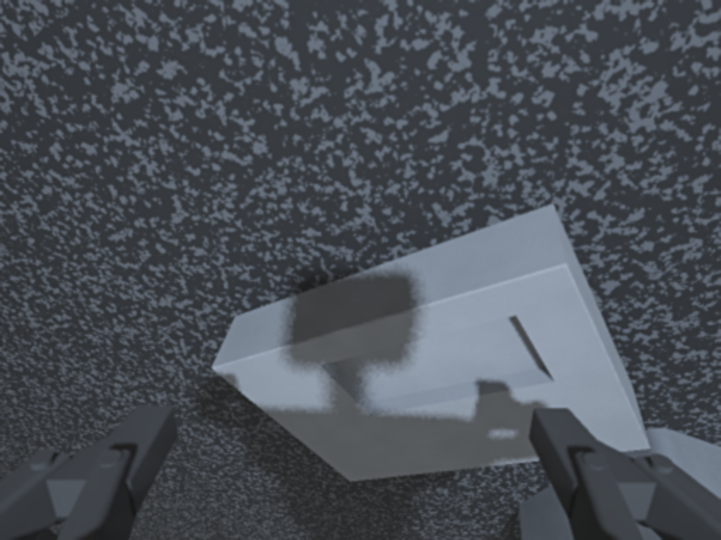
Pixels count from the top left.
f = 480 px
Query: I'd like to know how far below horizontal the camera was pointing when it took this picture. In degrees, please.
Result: 46
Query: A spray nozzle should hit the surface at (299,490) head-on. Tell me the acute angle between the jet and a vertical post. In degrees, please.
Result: 0
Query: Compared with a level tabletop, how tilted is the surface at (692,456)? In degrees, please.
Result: 90
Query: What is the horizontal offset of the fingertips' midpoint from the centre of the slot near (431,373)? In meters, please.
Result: 0.047
